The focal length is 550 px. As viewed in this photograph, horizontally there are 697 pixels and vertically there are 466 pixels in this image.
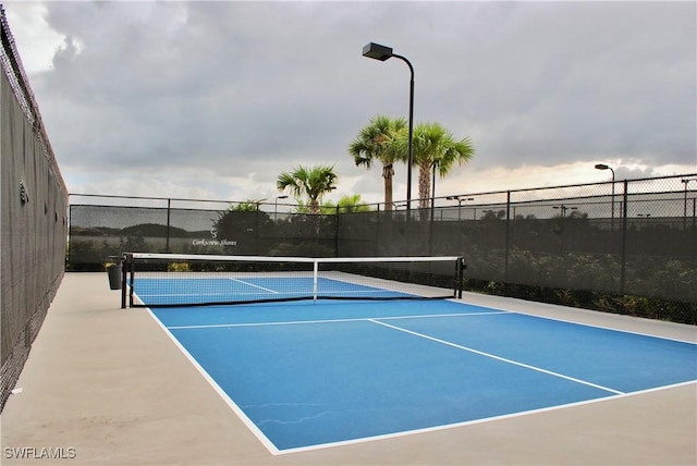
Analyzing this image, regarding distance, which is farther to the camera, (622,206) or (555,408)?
(622,206)

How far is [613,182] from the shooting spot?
430 inches

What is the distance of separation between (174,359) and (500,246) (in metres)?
9.94

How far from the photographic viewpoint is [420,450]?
3.63 metres

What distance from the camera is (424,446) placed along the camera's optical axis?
3.70m

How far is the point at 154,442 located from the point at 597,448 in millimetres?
2991

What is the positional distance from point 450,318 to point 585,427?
5.81 meters

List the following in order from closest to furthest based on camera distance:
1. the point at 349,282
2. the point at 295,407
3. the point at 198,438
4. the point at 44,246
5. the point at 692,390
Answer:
the point at 198,438
the point at 295,407
the point at 692,390
the point at 44,246
the point at 349,282

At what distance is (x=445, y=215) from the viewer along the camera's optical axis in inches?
639

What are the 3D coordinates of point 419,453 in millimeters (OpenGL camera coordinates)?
(462, -1428, -3574)

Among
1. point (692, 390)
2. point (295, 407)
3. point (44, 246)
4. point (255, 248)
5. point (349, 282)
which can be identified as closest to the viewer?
point (295, 407)

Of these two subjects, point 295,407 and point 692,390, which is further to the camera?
point 692,390

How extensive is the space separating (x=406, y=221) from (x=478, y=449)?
1463 cm

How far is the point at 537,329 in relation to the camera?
29.7 ft

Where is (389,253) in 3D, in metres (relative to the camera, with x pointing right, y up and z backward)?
(1.42, -0.70, -19.20)

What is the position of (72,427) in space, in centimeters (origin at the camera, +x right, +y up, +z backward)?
(-195, -137, -390)

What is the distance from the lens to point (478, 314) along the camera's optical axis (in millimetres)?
10719

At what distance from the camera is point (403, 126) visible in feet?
85.5

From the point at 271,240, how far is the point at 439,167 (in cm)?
756

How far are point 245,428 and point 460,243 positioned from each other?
1230 cm

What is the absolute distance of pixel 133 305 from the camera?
1026cm

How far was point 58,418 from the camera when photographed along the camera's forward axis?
13.4 ft
